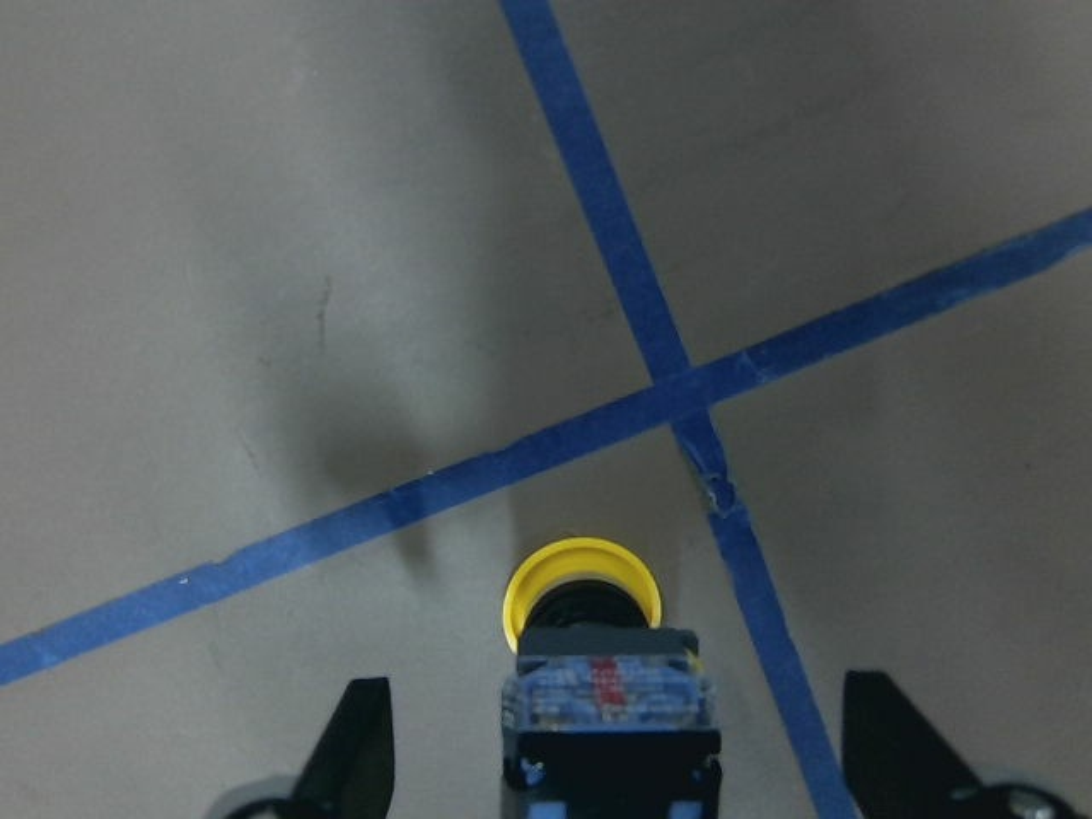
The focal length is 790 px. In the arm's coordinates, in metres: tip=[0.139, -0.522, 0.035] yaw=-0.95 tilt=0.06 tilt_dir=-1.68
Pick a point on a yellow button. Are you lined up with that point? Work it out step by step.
Yellow button: pixel (584, 558)
Spot straight below the gripper: (612, 696)
Gap right in the image ≈ -0.003 m
Gap up in the image ≈ 0.015 m
Image right, in the arm's axes = (cos(yaw), sin(yaw)) = (cos(-0.95), sin(-0.95)) = (0.582, -0.813)
Image up, in the arm's axes = (-sin(yaw), cos(yaw)) = (0.813, 0.582)
Move = gap right × image right + gap up × image up = -0.003 × (0.582, -0.813) + 0.015 × (0.813, 0.582) = (0.010, 0.011) m
New position = tip + move = (0.139, -0.522) + (0.010, 0.011) = (0.149, -0.511) m
Length of the move = √(0.010² + 0.011²) = 0.015 m
Lined up (within 0.02 m)? 0.015 < 0.02, so yes
